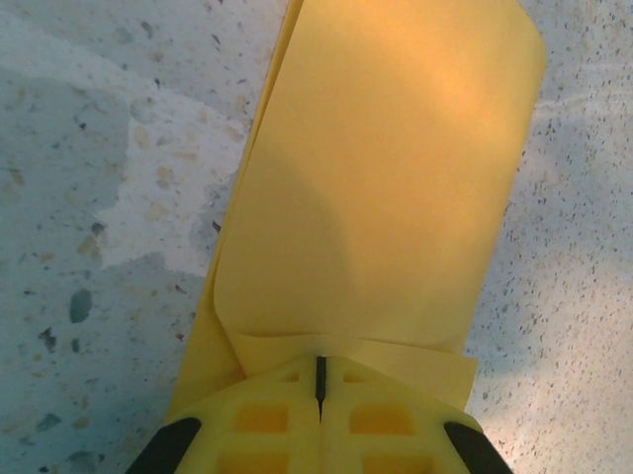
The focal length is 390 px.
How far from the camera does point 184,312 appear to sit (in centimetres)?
7.3

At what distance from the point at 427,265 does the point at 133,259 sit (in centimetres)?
8.0

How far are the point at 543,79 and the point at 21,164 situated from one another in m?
0.153

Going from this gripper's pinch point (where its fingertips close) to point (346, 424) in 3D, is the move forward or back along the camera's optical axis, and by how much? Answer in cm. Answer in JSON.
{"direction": "back", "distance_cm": 3.0}

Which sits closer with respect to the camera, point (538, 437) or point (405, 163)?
point (405, 163)

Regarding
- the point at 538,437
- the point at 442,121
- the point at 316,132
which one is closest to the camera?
the point at 316,132

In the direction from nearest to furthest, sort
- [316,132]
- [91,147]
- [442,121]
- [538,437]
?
[91,147], [316,132], [442,121], [538,437]

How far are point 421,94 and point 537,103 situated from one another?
0.064 metres

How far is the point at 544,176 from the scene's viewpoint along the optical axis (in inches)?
5.81

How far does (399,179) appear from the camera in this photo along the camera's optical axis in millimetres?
100

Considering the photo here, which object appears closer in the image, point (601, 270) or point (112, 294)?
point (112, 294)

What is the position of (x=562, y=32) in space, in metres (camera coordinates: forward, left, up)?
(0.137, -0.088, 0.074)

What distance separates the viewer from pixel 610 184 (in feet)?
0.618

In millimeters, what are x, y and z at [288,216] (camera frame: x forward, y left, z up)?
(83, 6, 4)

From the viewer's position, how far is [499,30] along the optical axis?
0.369 ft

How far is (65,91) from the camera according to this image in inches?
2.24

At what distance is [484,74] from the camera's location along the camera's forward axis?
112 mm

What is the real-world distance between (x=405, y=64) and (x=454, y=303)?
75 millimetres

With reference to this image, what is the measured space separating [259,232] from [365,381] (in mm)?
37

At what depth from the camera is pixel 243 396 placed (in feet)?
0.232

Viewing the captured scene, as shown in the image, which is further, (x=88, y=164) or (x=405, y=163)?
(x=405, y=163)

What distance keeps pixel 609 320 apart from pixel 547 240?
0.111 metres

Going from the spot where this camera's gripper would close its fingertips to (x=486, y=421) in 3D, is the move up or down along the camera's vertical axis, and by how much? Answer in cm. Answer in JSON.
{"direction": "down", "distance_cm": 4.0}

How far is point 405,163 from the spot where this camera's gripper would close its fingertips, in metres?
0.058

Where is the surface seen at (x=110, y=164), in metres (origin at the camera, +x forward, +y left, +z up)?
(0.062, 0.033, 0.012)

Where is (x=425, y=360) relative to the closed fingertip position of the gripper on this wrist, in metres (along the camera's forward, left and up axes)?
(0.029, -0.033, -0.005)

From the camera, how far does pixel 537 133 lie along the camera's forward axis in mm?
139
